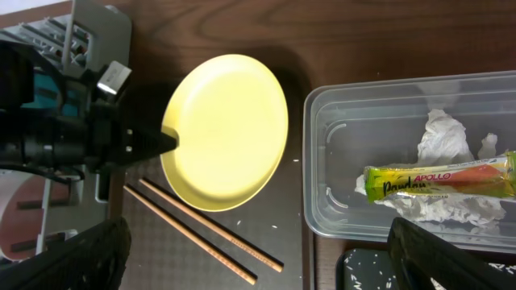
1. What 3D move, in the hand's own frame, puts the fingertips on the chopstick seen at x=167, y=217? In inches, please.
Move 5.0 inches to the left, 7.0 inches down and 8.8 inches forward.
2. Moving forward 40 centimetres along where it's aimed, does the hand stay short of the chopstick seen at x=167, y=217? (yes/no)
no
